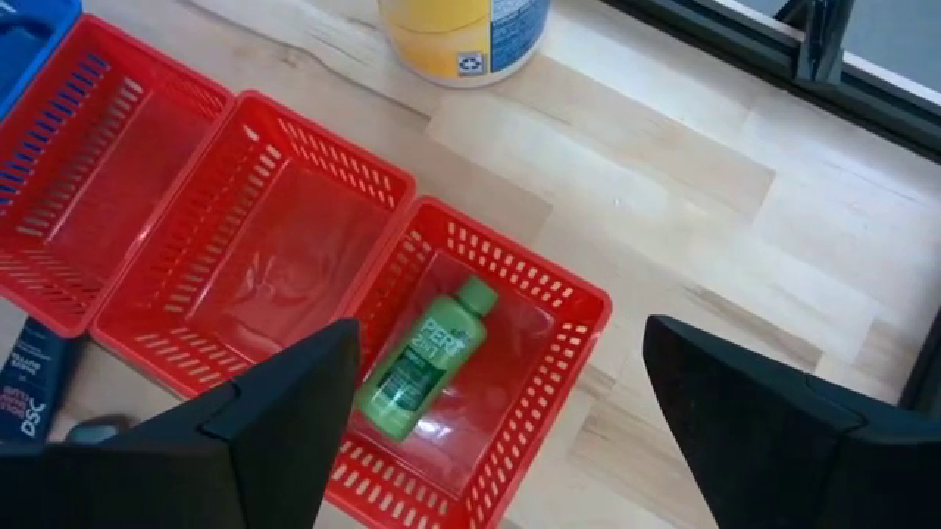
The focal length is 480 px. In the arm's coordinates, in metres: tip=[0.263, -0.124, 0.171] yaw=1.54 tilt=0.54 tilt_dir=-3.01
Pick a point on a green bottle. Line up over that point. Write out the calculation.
Green bottle: pixel (406, 381)
Spot straight below the gripper: (514, 347)
Gap right in the image ≈ -0.058 m
Gap up in the image ≈ -0.019 m
Image right, in the arm's axes = (cos(yaw), sin(yaw)) = (cos(1.54), sin(1.54)) = (0.031, 1.000)
Image up, in the arm's axes = (-sin(yaw), cos(yaw)) = (-1.000, 0.031)
Move = gap right × image right + gap up × image up = -0.058 × (0.031, 1.000) + (-0.019) × (-1.000, 0.031) = (0.017, -0.059) m
Target = tip + move = (0.263, -0.124) + (0.017, -0.059) = (0.280, -0.183) m
Distance to move = √(0.017² + (-0.059)²) = 0.061 m
Lined up before the move (within 0.02 m)? 0.061 ≥ 0.02, so no
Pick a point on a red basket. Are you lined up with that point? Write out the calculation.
Red basket: pixel (285, 210)
Spot straight below the gripper: (514, 347)
Gap right in the image ≈ -0.144 m
Gap up in the image ≈ 0.085 m
Image right, in the arm's axes = (cos(yaw), sin(yaw)) = (cos(1.54), sin(1.54)) = (0.031, 1.000)
Image up, in the arm's axes = (-sin(yaw), cos(yaw)) = (-1.000, 0.031)
Move = gap right × image right + gap up × image up = -0.144 × (0.031, 1.000) + 0.085 × (-1.000, 0.031) = (-0.089, -0.141) m
Target = tip + move = (0.263, -0.124) + (-0.089, -0.141) = (0.174, -0.265) m
Distance to move = √((-0.089)² + (-0.141)²) = 0.167 m
Lined up (within 0.02 m)? 0.167 ≥ 0.02, so no
